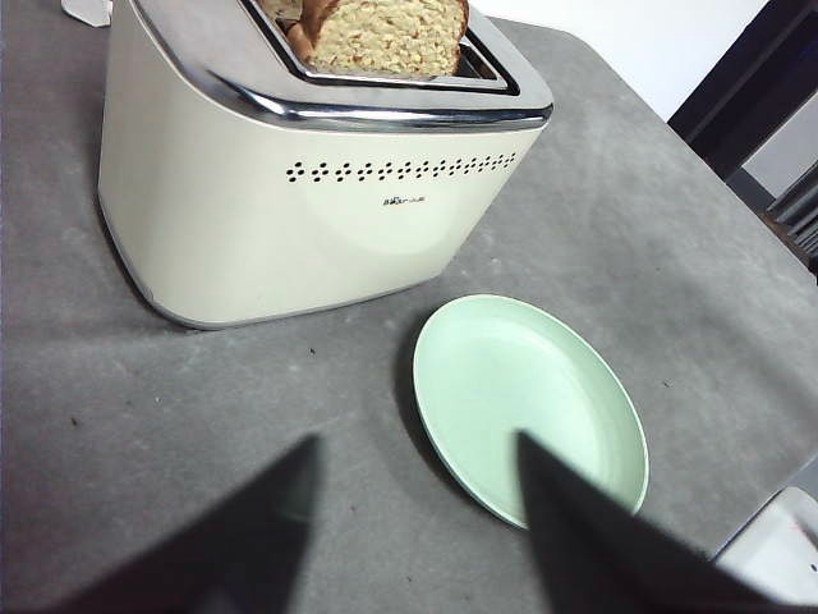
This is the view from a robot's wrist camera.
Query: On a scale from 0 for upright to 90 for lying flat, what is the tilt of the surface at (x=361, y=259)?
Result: 1 degree.
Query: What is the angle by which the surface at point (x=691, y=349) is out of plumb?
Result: 90 degrees.
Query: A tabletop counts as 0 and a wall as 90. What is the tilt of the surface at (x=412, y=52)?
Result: 79 degrees.
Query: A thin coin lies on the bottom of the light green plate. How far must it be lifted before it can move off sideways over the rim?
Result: 20 millimeters.
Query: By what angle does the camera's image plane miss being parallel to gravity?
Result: 43 degrees.
